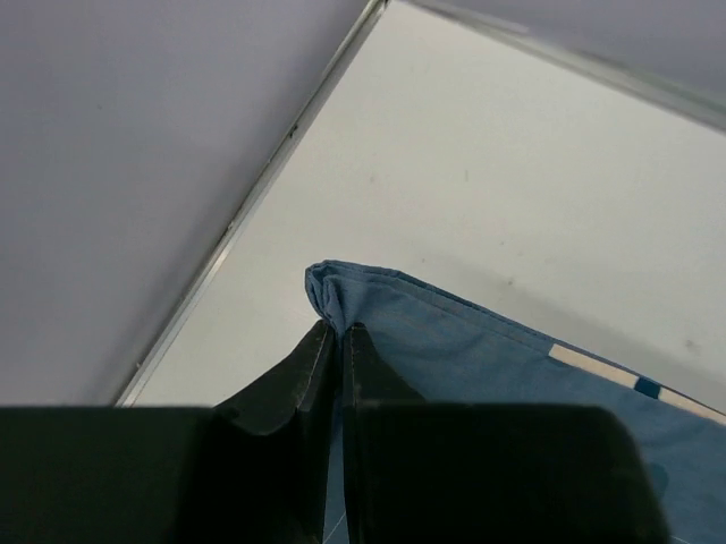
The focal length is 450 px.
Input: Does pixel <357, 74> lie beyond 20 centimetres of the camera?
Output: Yes.
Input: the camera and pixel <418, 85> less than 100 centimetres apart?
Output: Yes.
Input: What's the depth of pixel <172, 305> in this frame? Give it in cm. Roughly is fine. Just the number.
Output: 51
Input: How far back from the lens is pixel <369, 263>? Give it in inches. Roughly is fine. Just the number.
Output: 19
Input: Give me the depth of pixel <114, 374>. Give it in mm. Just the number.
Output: 469
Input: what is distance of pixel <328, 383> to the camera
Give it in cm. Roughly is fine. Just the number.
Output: 12
